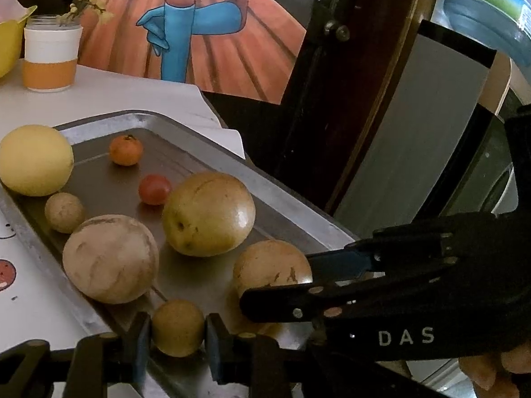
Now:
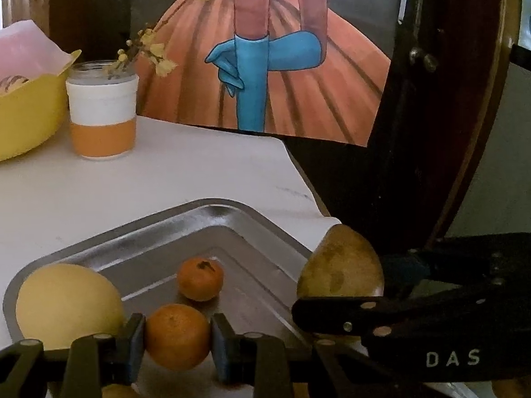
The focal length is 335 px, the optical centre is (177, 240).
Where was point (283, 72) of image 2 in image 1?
[205, 36]
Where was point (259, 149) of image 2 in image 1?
[177, 89]
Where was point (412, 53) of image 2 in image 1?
[327, 25]
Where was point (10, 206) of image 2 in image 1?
out of view
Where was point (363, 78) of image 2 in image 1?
[278, 43]
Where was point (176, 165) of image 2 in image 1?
[107, 96]
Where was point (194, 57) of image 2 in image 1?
[126, 20]
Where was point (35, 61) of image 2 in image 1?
out of view
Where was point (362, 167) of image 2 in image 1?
[275, 123]
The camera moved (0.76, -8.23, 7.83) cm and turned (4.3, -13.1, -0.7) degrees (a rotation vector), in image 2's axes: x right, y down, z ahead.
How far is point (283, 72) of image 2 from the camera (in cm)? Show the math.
Same point in image 1: (205, 36)
Lens distortion: too large to triangulate
Estimated depth ≈ 62.3 cm
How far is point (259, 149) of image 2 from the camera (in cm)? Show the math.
Same point in image 1: (177, 89)
Lens distortion: too large to triangulate
Estimated depth ≈ 42.7 cm
